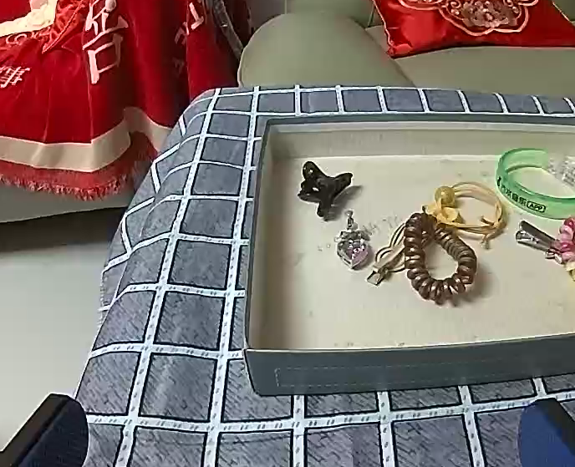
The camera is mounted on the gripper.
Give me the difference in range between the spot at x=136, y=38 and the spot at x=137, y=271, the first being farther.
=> 494mm
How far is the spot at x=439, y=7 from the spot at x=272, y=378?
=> 829mm
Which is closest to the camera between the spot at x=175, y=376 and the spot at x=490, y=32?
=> the spot at x=175, y=376
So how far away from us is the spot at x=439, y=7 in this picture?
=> 842mm
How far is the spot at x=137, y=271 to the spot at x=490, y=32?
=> 793mm
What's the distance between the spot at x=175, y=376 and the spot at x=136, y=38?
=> 705mm
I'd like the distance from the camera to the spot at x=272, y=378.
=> 221mm
